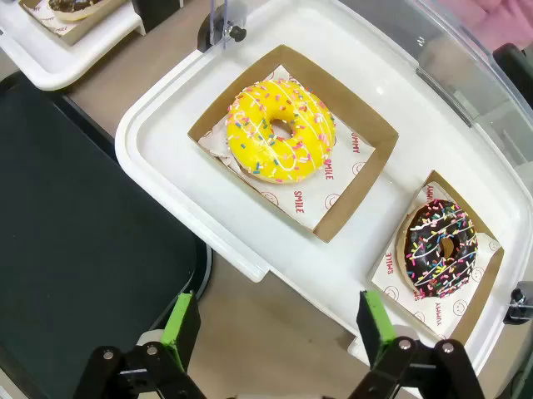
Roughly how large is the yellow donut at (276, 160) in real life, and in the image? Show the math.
Physical size ≈ 8.9 cm
Opposite edges: (246, 88), (312, 172)
Apparent size = √((312 − 246)² + (172 − 88)²) = 107 px
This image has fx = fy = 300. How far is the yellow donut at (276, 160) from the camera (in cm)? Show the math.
Depth = focal length × physical size / apparent size = 300 × 8.9 / 107 = 25.0 cm
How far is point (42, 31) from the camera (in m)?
0.25
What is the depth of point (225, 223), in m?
0.25
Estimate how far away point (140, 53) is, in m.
0.27
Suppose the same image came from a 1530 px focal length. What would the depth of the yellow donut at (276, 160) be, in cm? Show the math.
Depth = focal length × physical size / apparent size = 1530 × 8.9 / 107 = 127.3 cm
